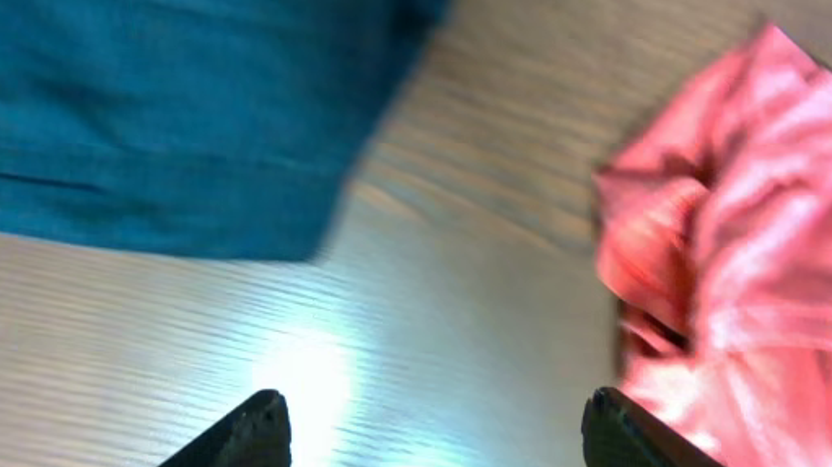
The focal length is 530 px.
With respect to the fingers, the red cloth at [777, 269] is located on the right.
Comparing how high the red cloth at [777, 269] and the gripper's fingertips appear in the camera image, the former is higher.
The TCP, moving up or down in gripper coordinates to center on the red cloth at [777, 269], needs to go 5.6 cm down.
